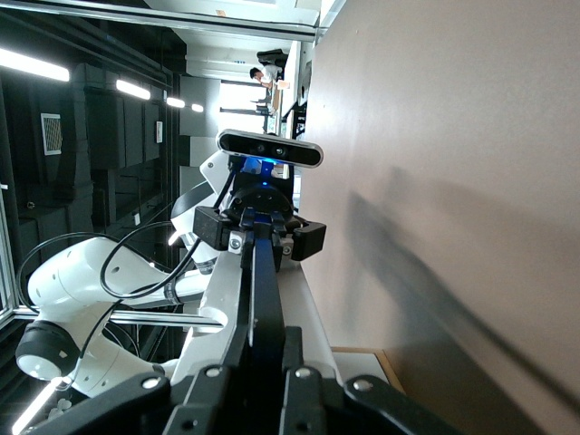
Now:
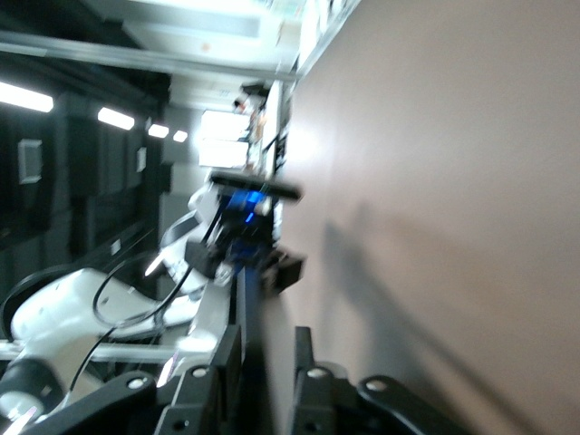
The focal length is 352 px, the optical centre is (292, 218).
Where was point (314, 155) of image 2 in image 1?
[337, 120]
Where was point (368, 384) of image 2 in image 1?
on the gripper
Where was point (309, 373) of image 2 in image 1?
on the gripper
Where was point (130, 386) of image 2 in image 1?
on the gripper
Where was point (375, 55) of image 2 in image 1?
out of view
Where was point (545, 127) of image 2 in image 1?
out of view
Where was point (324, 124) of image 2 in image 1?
[350, 84]
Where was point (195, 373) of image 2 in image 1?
on the gripper
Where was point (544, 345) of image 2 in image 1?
out of view
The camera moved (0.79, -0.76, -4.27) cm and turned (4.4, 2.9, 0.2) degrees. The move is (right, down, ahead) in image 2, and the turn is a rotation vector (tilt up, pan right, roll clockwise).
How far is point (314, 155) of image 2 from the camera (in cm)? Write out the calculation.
Match in image 1: (337, 120)
Lens distortion: small
With the camera's turn undone = (337, 120) rotated by (-4.4, -2.9, -0.2) degrees = (318, 149)
Shift in y = 149 - 155 = -6 px, too small to triangulate
Estimated depth ≈ 82.6 cm
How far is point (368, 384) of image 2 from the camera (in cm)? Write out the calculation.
Match in image 1: it moves with the camera, so can't triangulate
Estimated depth ≈ 11.1 cm
